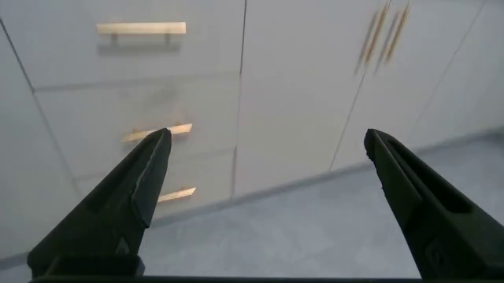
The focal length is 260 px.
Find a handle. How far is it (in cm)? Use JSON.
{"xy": [114, 28], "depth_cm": 44.8}
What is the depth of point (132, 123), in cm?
57.5
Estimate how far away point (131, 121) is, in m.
0.572
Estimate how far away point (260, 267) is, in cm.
77.4
